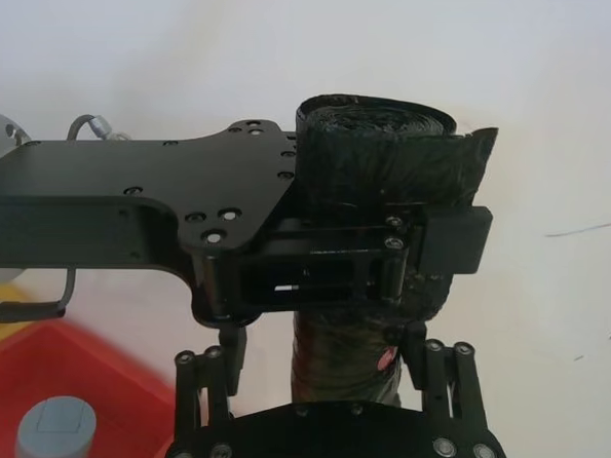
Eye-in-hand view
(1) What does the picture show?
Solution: A black robotic gripper is at a dark rolled-up bundle of thin plastic against a pale surface, with part of a red container holding a grey-topped object at the lower left.
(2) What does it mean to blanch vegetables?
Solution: Boil briefly, then cool in ice water.
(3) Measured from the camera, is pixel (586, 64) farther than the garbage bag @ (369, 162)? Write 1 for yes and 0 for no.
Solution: 1
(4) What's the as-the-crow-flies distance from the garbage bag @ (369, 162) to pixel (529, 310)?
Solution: About 9.3 inches.
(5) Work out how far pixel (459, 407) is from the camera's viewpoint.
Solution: About 4.9 inches.
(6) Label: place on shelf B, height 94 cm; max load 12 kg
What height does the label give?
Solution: The label gives a height of 94 cm.
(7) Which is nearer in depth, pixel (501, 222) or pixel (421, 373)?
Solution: Pixel (421, 373).
